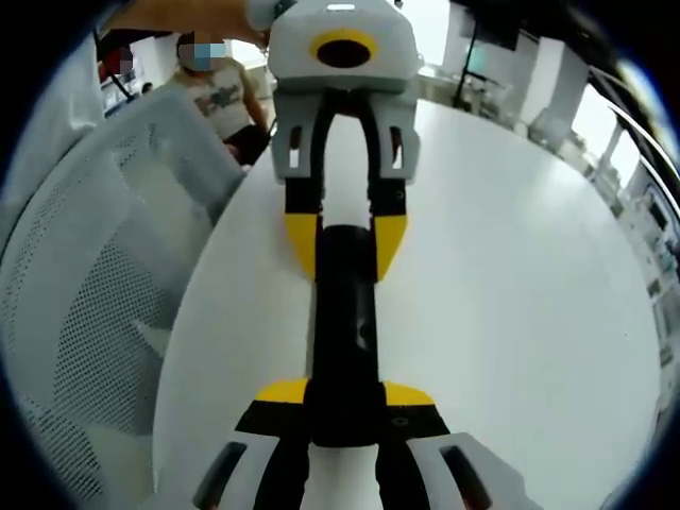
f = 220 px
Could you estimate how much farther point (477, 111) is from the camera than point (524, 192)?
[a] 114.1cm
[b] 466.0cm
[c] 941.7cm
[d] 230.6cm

[a] 114.1cm

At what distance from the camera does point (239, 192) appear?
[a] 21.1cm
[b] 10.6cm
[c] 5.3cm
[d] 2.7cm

[a] 21.1cm

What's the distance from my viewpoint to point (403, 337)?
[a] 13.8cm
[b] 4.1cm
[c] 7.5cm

[a] 13.8cm

